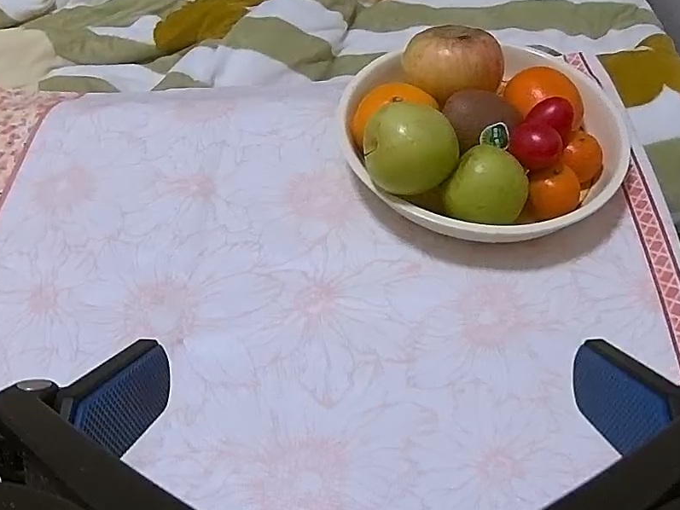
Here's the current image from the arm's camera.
Q1. Gust hitting the kiwi on its outward-facing side: would it move left or right in the photo?
A1. left

Q2. Which half of the frame is the better place to drop a tool that must not touch the kiwi, left or right?
A2. left

